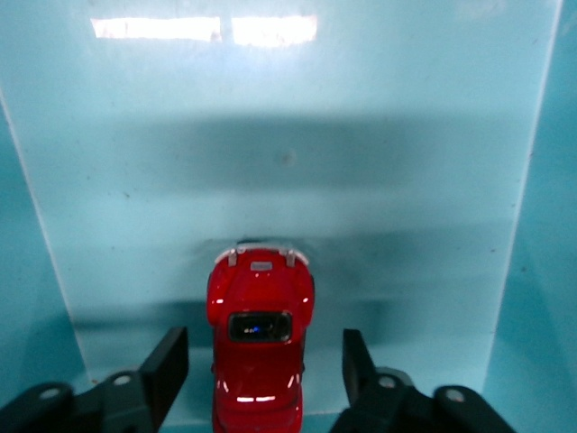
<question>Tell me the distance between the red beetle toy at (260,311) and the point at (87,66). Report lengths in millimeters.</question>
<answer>I get 113 mm.</answer>
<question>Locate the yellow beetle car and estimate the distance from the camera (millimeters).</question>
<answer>I don't see the yellow beetle car anywhere in the frame.</answer>
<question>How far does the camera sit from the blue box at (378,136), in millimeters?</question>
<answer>Close to 147 mm.</answer>
